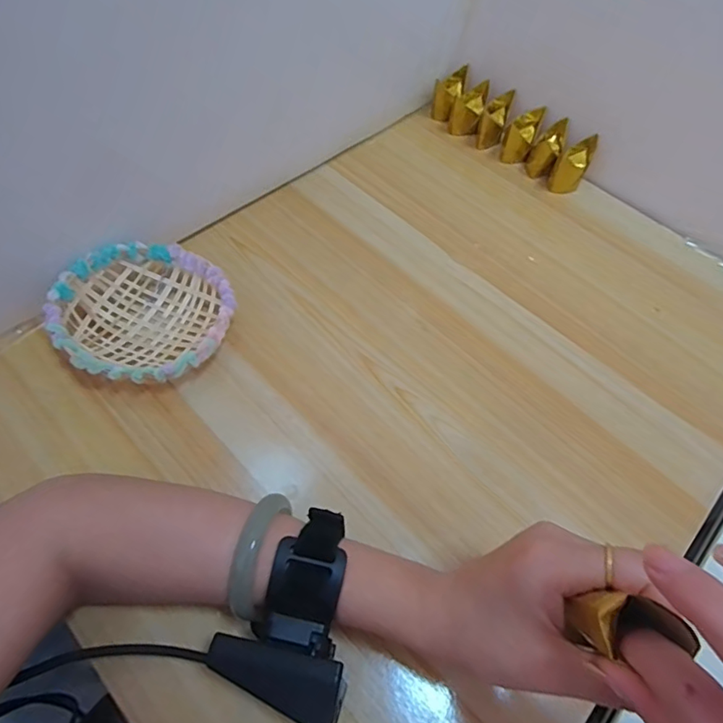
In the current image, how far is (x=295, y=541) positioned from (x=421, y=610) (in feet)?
0.23

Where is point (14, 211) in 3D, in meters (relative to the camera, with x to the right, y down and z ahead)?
(-0.303, -0.131, 0.432)

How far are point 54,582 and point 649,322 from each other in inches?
18.25

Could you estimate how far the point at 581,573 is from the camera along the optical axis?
0.646ft

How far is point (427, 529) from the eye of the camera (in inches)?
12.80

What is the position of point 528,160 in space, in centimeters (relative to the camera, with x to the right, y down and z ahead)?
(18.2, -22.0, 54.1)

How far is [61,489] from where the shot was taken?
263 mm

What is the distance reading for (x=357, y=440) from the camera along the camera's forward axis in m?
0.35

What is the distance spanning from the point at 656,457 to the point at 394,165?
374 millimetres

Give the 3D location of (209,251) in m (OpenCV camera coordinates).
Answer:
(-0.135, -0.097, 0.437)

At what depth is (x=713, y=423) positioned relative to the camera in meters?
0.39

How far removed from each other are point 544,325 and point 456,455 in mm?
152

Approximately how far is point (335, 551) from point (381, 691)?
0.09m

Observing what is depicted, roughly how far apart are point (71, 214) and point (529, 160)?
48.1cm

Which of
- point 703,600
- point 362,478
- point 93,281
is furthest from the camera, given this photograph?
point 93,281

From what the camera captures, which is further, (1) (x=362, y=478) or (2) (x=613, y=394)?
(2) (x=613, y=394)

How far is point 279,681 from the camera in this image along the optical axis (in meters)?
0.25

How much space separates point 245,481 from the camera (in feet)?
1.08

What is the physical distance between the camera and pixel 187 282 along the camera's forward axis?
404 mm

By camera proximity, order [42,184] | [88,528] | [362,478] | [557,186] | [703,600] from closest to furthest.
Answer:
[703,600]
[88,528]
[362,478]
[42,184]
[557,186]

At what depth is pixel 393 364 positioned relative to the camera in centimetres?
39.3

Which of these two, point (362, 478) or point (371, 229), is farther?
point (371, 229)

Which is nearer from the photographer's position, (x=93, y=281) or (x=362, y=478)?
(x=362, y=478)
